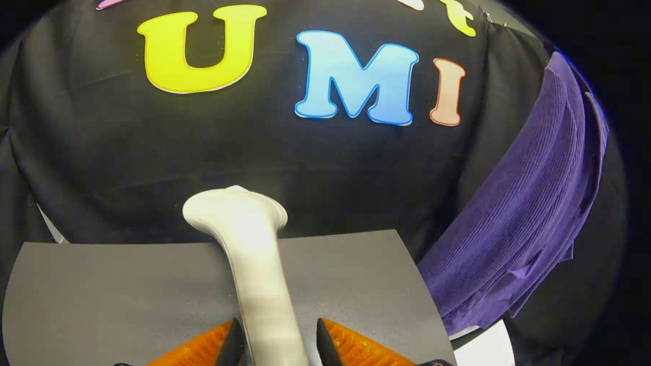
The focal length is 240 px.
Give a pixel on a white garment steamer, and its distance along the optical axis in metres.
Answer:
(262,293), 0.138 metres

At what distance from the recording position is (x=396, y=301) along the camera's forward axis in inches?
7.94

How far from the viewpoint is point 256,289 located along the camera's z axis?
0.461 ft

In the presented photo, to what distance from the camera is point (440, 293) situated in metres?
0.277

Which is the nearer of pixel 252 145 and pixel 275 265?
pixel 275 265

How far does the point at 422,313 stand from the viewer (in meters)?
0.194

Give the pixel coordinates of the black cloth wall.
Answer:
(97, 148)

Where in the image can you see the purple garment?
(532, 200)

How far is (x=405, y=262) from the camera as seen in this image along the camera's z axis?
248mm

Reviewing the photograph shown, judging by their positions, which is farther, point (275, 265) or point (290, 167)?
point (290, 167)

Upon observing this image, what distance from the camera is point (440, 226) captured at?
40.76 inches

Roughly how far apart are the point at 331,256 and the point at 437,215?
0.947 meters

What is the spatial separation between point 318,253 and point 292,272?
0.127 feet

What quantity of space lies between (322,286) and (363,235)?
0.302 ft

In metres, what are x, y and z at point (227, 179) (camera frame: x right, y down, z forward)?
(-0.267, -0.018, 0.617)

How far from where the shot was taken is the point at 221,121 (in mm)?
536

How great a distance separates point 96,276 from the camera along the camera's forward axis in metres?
0.132

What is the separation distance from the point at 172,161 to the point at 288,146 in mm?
314

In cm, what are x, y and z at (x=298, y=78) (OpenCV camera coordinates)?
(-5.4, -31.1, 55.6)

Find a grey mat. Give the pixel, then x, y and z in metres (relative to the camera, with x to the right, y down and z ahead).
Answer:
(97, 301), at (-0.205, 0.116, 0.112)

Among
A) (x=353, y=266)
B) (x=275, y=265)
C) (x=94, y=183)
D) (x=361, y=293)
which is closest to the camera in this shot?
(x=275, y=265)
